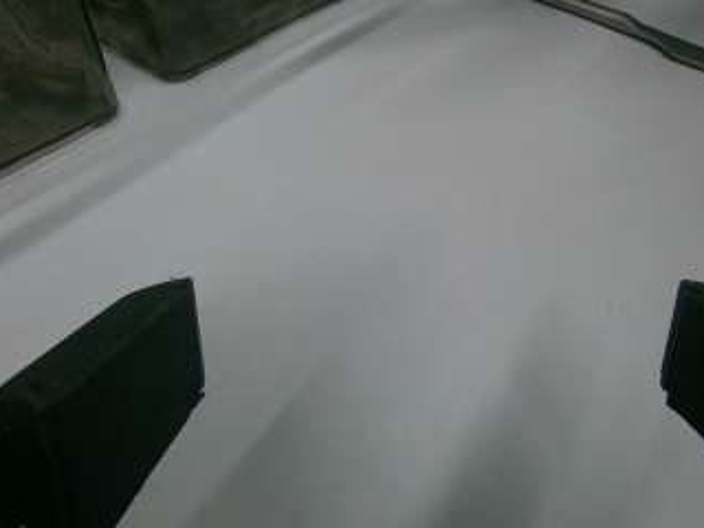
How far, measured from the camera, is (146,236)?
0.15 meters

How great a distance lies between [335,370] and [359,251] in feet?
0.14

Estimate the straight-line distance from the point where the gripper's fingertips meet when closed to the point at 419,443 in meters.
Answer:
0.04

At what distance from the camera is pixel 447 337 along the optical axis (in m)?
0.14

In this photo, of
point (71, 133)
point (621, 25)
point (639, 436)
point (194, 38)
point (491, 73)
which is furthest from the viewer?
point (621, 25)

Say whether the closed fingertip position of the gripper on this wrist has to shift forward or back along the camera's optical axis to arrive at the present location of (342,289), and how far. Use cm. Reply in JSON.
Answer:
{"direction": "forward", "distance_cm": 3.3}

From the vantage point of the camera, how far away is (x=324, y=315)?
0.14 m

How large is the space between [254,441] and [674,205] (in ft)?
0.57

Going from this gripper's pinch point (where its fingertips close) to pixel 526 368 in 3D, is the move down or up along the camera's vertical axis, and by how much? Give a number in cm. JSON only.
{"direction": "down", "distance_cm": 2.3}

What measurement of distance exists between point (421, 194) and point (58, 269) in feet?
0.38

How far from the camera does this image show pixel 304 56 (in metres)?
0.22

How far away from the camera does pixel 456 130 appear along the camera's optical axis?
19.6 centimetres

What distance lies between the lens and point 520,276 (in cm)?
15.1

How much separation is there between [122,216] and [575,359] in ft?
0.48

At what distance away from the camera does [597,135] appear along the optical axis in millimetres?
202

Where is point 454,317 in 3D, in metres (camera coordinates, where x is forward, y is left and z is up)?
(0.140, -0.031, -0.016)

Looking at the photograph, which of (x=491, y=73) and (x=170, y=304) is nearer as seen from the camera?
(x=170, y=304)

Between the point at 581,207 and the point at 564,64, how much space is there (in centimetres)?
10.8

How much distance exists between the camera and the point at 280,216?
16.1 centimetres

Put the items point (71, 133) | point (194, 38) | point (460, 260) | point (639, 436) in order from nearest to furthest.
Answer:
point (639, 436), point (460, 260), point (71, 133), point (194, 38)

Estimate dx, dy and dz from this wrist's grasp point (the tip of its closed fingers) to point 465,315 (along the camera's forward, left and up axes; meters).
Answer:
(0.029, -0.015, -0.009)

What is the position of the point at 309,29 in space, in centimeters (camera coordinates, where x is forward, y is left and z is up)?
(24.0, 2.1, 11.7)

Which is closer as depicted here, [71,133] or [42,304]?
[42,304]

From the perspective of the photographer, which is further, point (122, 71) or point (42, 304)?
point (122, 71)

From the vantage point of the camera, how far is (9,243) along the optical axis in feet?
0.49

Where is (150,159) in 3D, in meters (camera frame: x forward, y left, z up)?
(0.174, 0.071, 0.037)

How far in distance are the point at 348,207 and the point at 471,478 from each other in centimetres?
9.3
